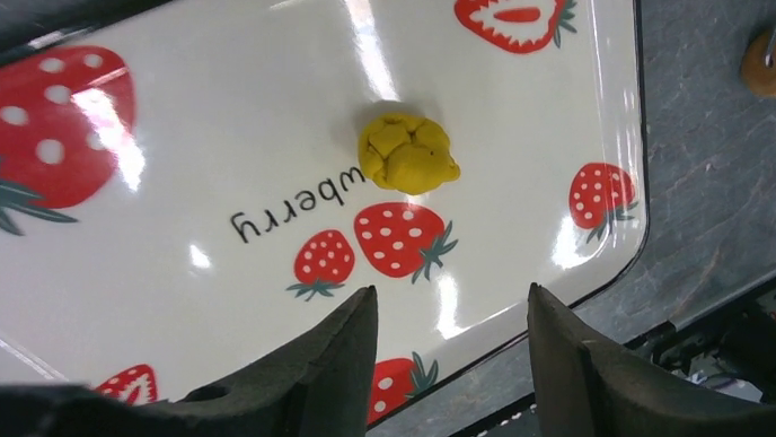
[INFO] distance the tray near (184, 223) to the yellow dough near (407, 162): 10.5 cm
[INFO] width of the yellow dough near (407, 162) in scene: 4.4 cm
